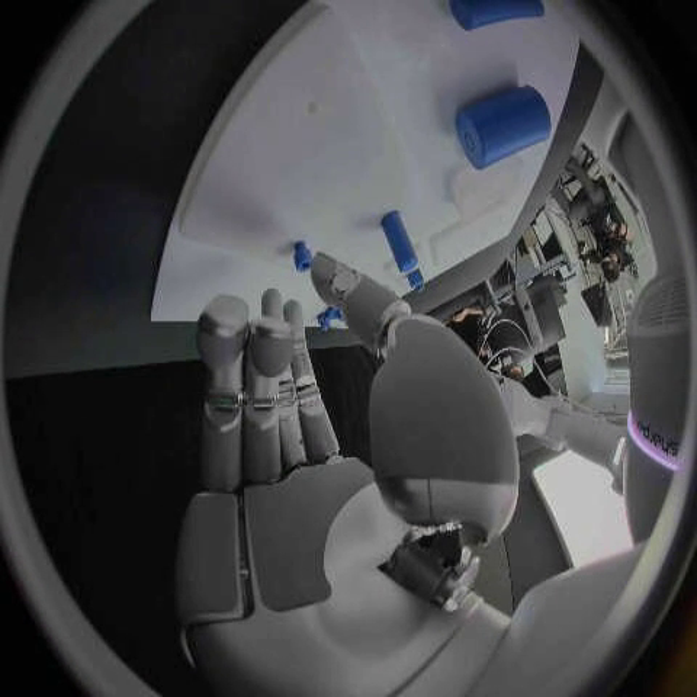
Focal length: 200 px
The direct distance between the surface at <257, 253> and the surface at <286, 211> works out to 4 cm.
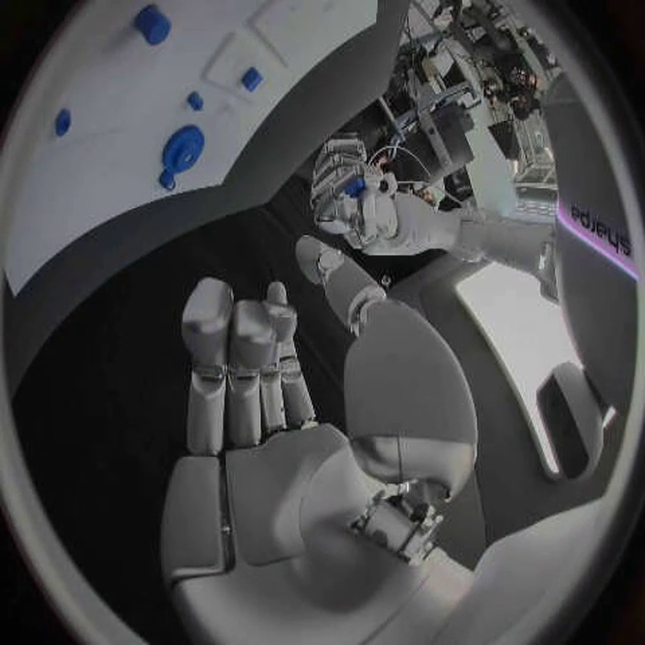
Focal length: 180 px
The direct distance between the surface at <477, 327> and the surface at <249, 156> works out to 230 cm.
